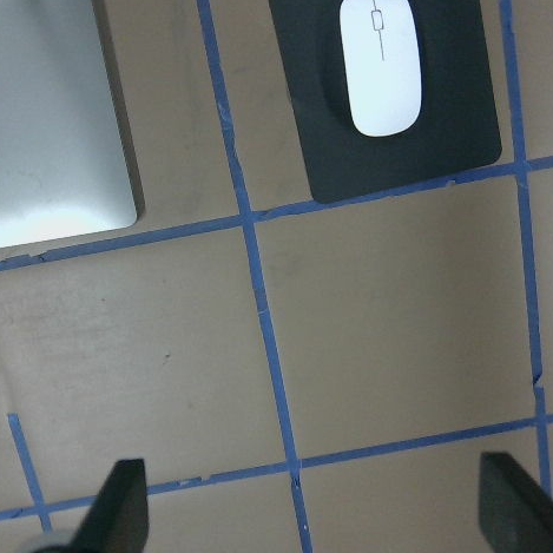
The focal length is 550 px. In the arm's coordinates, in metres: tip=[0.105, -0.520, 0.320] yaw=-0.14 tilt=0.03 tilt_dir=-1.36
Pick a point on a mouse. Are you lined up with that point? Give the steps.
Mouse: pixel (377, 27)
Going straight down, the gripper lands at: (279, 283)
Offset right in the picture ≈ 0.078 m
Offset up in the picture ≈ 0.203 m
Picture right, in the arm's axes = (cos(yaw), sin(yaw)) = (cos(-0.14), sin(-0.14)) = (0.990, -0.140)
Picture up, in the arm's axes = (-sin(yaw), cos(yaw)) = (0.140, 0.990)
Move = offset right × picture right + offset up × picture up = 0.078 × (0.990, -0.140) + 0.203 × (0.140, 0.990) = (0.106, 0.190) m
New position = tip + move = (0.105, -0.520) + (0.106, 0.190) = (0.211, -0.330) m
Length of the move = √(0.106² + 0.190²) = 0.218 m
Lined up (within 0.02 m)? 0.218 ≥ 0.02, so no
